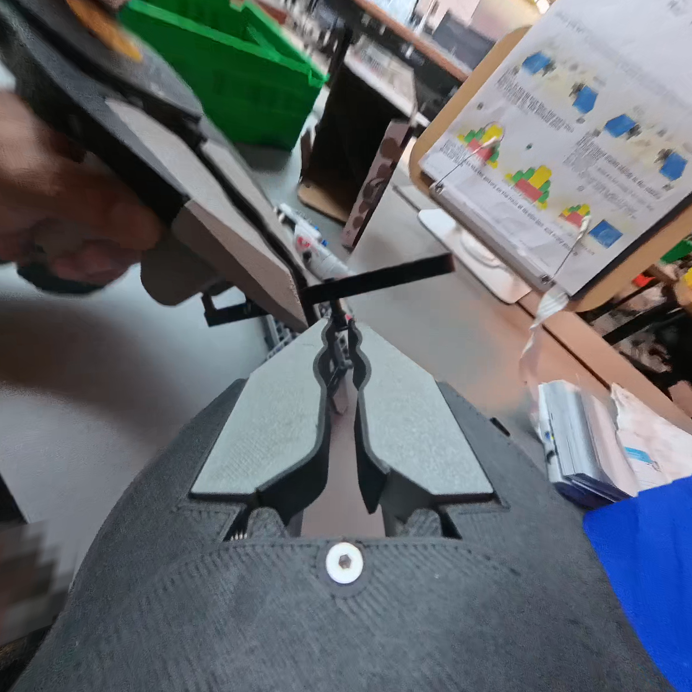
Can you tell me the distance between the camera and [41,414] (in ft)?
0.509

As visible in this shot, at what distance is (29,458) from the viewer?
0.143m

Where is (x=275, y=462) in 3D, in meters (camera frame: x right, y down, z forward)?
(-0.016, 0.027, 0.070)

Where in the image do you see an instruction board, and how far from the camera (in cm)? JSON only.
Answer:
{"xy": [572, 143], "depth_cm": 40.2}

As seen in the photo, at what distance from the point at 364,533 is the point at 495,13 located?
21.789 feet

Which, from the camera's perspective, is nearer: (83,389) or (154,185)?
(154,185)

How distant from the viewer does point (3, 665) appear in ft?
0.522

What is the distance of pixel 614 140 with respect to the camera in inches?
15.37

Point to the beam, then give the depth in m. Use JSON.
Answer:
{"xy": [377, 278], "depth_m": 0.129}

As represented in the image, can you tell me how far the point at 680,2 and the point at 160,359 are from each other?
27.23 inches

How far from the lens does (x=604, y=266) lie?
404 mm

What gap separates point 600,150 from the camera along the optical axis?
39.5 cm

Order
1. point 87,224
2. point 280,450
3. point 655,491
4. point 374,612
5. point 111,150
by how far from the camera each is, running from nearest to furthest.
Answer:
1. point 374,612
2. point 280,450
3. point 111,150
4. point 87,224
5. point 655,491

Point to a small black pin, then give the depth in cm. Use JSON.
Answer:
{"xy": [338, 312], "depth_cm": 13.9}

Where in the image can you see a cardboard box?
(357,174)

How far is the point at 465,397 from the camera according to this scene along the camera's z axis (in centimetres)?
31.7

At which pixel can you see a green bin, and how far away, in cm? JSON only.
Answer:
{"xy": [222, 56], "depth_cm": 32.0}

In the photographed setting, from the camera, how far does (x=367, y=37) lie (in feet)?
5.779

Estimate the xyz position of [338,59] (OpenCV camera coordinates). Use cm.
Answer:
(-4.9, -191.8, 210.3)

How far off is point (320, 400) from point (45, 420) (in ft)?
0.532

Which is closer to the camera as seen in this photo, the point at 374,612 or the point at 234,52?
the point at 374,612

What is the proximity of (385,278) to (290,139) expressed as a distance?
1.422 feet
